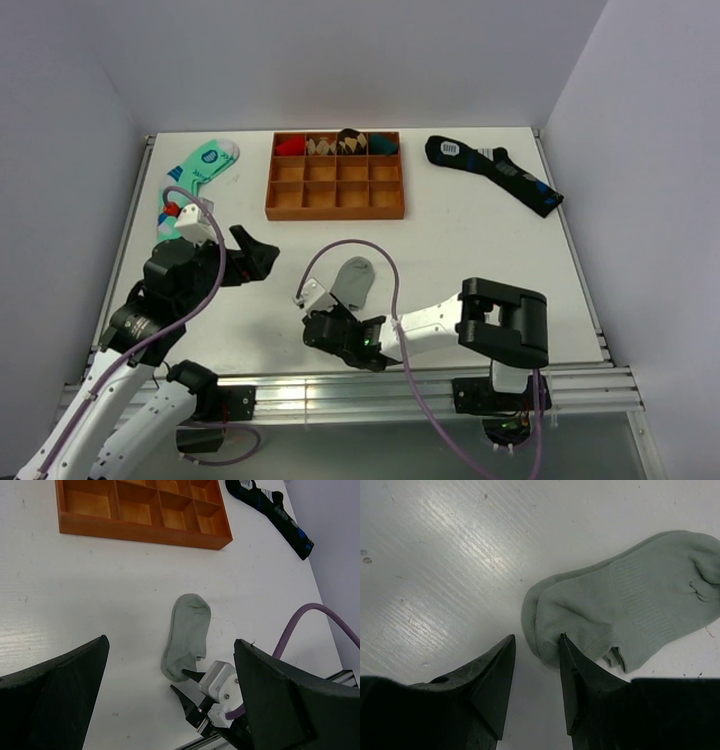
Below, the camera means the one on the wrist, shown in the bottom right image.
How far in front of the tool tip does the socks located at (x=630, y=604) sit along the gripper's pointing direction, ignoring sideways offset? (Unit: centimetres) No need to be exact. 3 cm.
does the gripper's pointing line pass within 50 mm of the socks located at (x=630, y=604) Nope.
